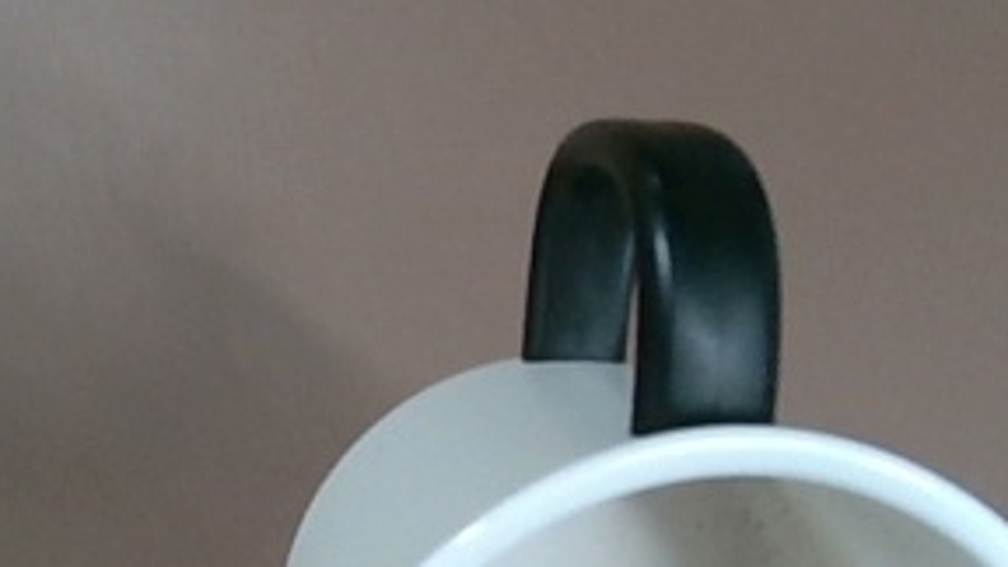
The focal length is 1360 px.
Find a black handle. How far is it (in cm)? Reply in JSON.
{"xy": [652, 222], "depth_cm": 14.0}
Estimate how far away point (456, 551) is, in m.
0.133
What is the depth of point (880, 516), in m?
0.159
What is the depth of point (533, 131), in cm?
39.8
